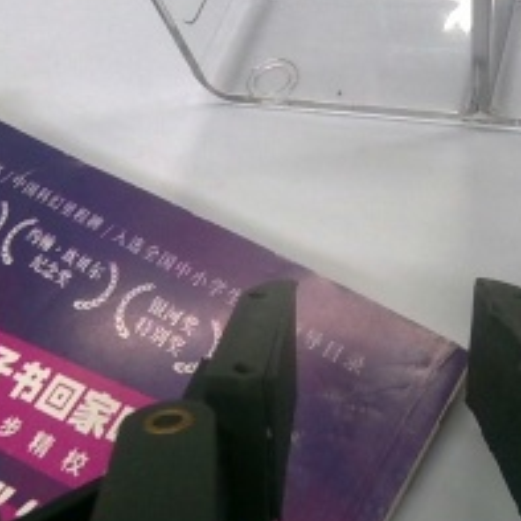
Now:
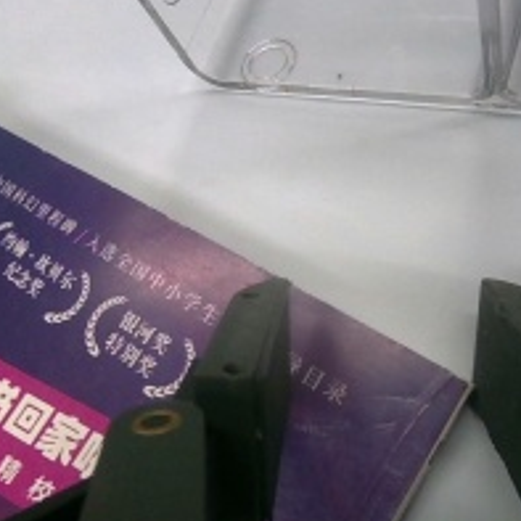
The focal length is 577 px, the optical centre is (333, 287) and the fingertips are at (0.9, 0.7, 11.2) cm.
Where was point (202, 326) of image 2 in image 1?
[227, 308]
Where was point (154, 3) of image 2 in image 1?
[177, 23]
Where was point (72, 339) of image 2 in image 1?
[103, 324]
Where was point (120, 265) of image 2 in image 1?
[147, 257]
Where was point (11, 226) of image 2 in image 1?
[36, 222]
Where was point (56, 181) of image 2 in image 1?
[80, 181]
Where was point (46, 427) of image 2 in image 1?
[78, 403]
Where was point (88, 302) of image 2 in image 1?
[117, 290]
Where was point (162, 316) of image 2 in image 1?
[189, 300]
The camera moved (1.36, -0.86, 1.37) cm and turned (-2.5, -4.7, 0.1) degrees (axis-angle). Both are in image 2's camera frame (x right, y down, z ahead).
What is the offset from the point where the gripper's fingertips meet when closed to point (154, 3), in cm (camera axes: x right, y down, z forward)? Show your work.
In image 1: (177, 23)
Lens distortion: small
Corrected for the turn = (177, 23) rotated by (2.5, 4.7, -0.1) degrees = (224, -3)
Shift in x = 224 - 154 = 70 px
Pixels from centre = 224 - 333 = -109 px
Depth = (focal length × move right - pixels from centre × move ahead) / shift = (577 × 1.36 - (-109) × 1.37) / 70 = (784.72 - (-149.33)) / 70 = 934.05 / 70 = 13.3 cm
Right of the camera = (x - centre x) × depth / focal length = (154 - 333) × 13.3 / 577 = -4.1 cm
Down from the camera = (y - centre y) × depth / focal length = (3 - 287) × 13.3 / 577 = -6.5 cm
From the fingertips = (right, down, depth) - fingertips = (-4.1, -6.5, 13.3) - (0.9, 0.7, 11.2) = (-5.0, -7.2, 2.1) cm
Between the fingers? no
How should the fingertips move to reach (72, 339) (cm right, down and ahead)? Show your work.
In image 1: (103, 324)
Lens distortion: small
Corrected for the turn = (103, 324) rotated by (2.5, 4.7, -0.1) degrees = (157, 298)
Shift in x = 157 - 72 = 85 px
Pixels from centre = 157 - 333 = -176 px
Depth = (focal length × move right - pixels from centre × move ahead) / shift = (577 × 1.36 - (-176) × 1.37) / 85 = (784.72 - (-241.12)) / 85 = 1025.84 / 85 = 12.1 cm
Right of the camera = (x - centre x) × depth / focal length = (72 - 333) × 12.1 / 577 = -5.5 cm
Down from the camera = (y - centre y) × depth / focal length = (339 - 287) × 12.1 / 577 = 1.1 cm
From the fingertips = (right, down, depth) - fingertips = (-5.5, 1.1, 12.1) - (0.9, 0.7, 11.2) = (-6.4, 0.4, 0.9) cm
Between the fingers? no
